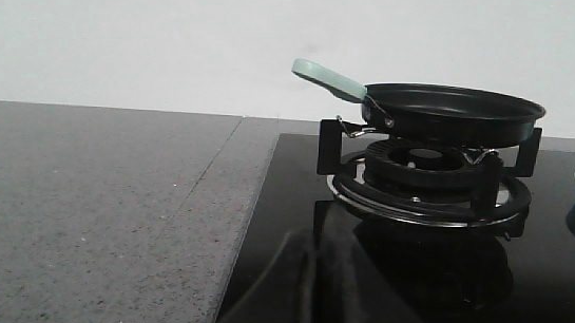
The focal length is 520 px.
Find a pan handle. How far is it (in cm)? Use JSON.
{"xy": [344, 89], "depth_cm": 39.6}
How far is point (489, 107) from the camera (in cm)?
49.8
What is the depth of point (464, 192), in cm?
42.8
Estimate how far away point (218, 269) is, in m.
0.328
